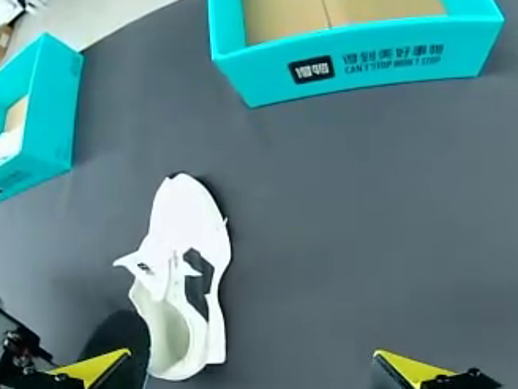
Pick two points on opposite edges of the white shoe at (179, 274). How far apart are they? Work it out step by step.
Real size ≈ 24.8 cm
Endpoints: (155, 198), (208, 362)
Size in the image = √((208 - 155)² + (362 - 198)²) = 172 px
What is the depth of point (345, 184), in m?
0.437
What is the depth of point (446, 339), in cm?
37.6
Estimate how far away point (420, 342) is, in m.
0.387
